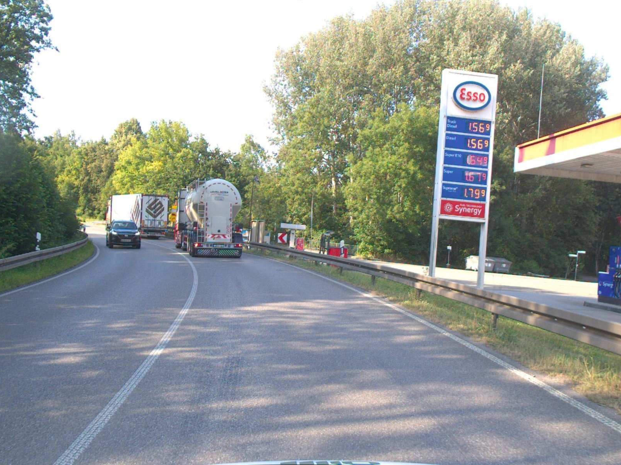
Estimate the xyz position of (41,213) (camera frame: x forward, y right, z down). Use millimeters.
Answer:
(22972, -9955, -663)

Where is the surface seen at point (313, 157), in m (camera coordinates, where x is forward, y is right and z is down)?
(69.75, 0.27, -7.94)

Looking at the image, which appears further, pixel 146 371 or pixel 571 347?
pixel 571 347

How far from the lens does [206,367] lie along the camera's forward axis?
7.03 m

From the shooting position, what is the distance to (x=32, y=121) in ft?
136

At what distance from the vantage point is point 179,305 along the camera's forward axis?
1239 cm

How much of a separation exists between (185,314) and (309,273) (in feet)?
35.9

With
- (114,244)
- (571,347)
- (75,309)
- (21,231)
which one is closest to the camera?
(571,347)

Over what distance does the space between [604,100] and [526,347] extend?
80619 millimetres

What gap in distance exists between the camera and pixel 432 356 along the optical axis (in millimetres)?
7800

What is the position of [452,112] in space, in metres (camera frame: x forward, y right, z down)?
(19.86, 4.47, -3.62)

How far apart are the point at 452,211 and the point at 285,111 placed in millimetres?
61641

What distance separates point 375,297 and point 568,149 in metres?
9.63

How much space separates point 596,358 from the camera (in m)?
8.38

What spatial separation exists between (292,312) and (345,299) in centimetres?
282

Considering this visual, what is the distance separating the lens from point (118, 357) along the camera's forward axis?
24.2ft

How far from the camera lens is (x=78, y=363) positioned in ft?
23.1

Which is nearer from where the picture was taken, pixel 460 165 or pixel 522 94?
pixel 460 165

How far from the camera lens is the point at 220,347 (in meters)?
8.21

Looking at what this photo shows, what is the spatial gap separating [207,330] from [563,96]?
237 feet

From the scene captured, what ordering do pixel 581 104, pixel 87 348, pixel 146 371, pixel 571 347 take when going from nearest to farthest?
pixel 146 371 < pixel 87 348 < pixel 571 347 < pixel 581 104

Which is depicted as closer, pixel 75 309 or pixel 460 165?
pixel 75 309

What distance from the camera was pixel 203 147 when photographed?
77396 mm
